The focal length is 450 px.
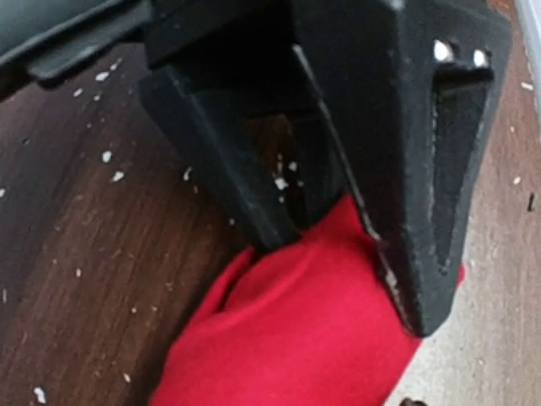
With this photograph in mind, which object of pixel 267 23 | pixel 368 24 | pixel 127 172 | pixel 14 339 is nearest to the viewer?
pixel 368 24

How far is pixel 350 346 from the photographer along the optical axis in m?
0.086

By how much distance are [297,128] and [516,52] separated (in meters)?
0.139

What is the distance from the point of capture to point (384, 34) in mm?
60

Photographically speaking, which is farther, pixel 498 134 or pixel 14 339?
pixel 498 134

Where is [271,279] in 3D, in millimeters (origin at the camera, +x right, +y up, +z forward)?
(0, -16, 95)

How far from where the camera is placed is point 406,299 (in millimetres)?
91

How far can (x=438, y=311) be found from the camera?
9.8 cm

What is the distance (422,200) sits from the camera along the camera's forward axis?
0.259ft

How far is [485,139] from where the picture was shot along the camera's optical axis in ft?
0.323

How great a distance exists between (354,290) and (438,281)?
0.068ft

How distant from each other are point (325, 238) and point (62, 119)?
11.6cm

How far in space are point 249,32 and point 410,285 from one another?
6.1 cm

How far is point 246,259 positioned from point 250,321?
3.5 cm

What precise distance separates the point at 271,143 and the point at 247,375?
95mm

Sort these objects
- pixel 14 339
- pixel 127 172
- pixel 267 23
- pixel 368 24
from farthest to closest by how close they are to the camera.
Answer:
1. pixel 127 172
2. pixel 14 339
3. pixel 267 23
4. pixel 368 24

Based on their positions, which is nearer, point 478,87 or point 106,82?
point 478,87

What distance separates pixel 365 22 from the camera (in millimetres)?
61

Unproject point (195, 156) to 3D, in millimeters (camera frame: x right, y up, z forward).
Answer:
(-19, 11, 110)

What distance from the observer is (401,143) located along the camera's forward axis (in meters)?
0.070

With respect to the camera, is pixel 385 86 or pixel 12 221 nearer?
pixel 385 86

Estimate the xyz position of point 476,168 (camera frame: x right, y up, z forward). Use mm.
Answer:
(49, 8, 99)

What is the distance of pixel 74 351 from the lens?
12.0cm
